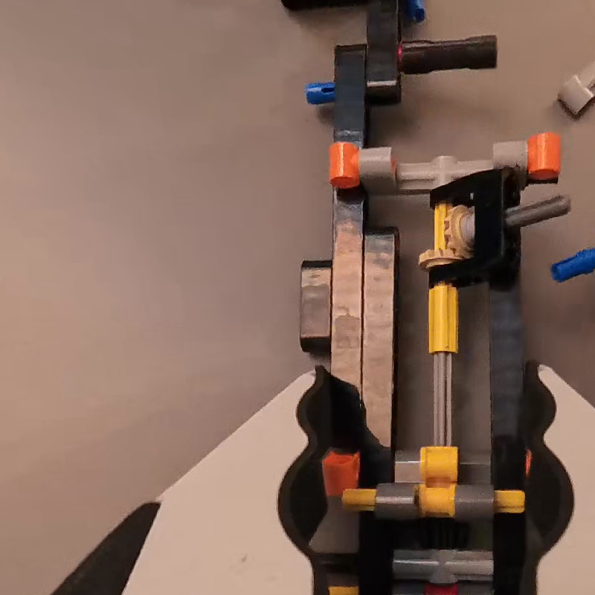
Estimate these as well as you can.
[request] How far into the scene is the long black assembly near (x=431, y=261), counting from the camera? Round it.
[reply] 15 cm
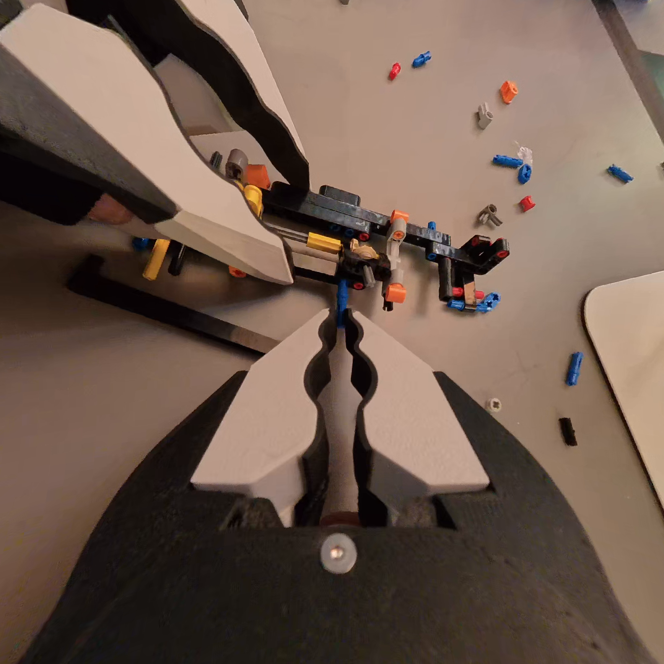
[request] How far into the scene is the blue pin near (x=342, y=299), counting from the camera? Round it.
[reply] 15 cm
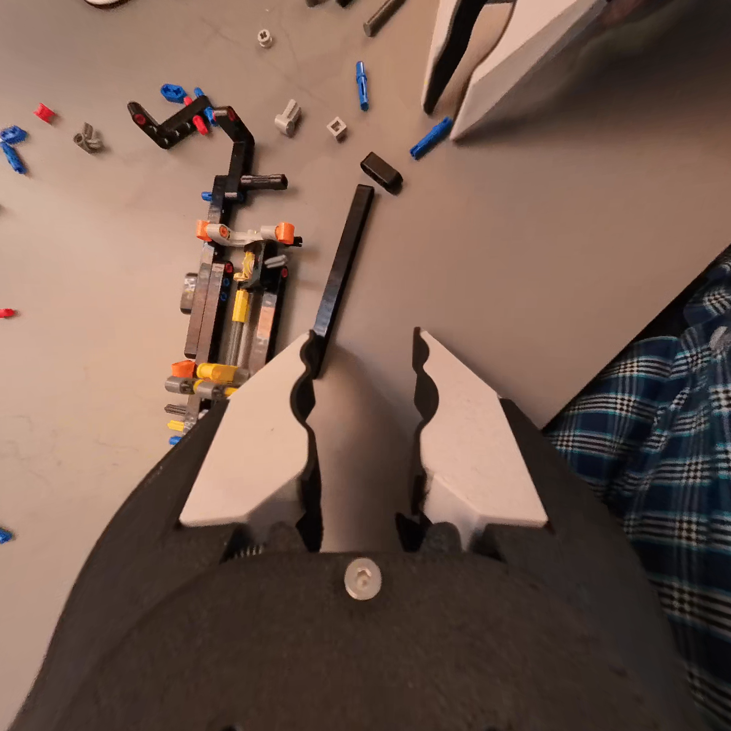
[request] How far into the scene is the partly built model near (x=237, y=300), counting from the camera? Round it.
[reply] 16 cm
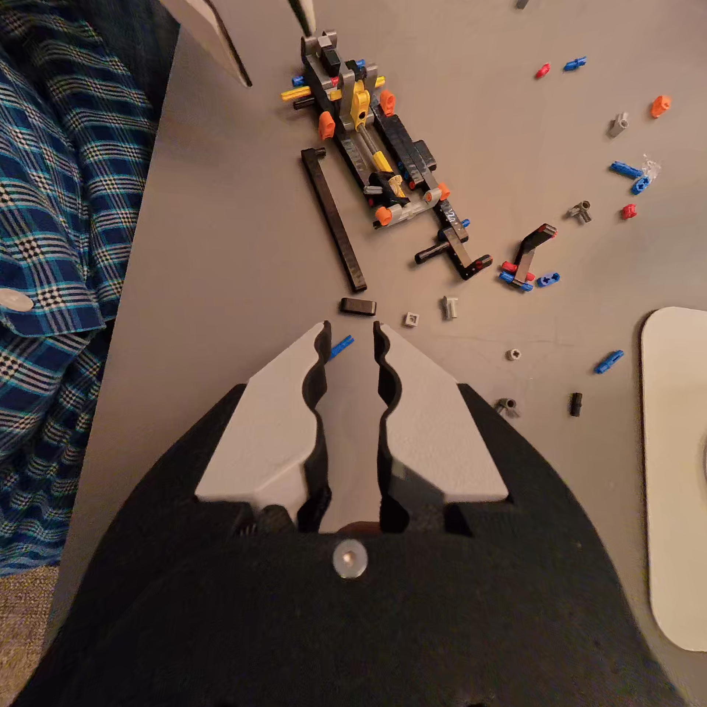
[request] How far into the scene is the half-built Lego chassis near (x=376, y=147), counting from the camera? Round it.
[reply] 21 cm
